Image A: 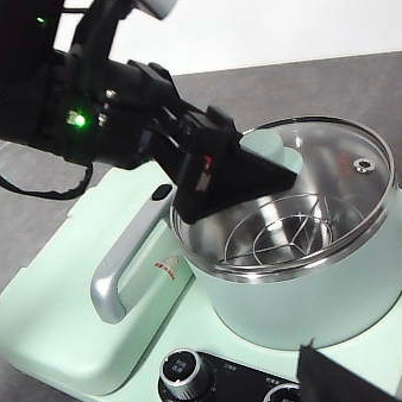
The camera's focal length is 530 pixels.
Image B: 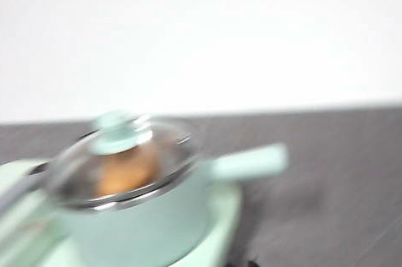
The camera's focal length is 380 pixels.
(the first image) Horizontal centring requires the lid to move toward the left.
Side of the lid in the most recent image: left.
